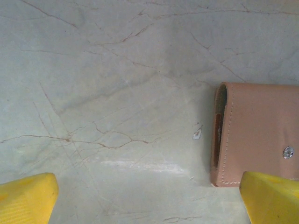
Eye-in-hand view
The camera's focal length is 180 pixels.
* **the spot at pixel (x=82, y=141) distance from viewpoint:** 0.12 metres
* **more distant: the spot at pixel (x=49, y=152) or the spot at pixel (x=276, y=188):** the spot at pixel (x=49, y=152)
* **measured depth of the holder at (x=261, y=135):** 0.13 metres
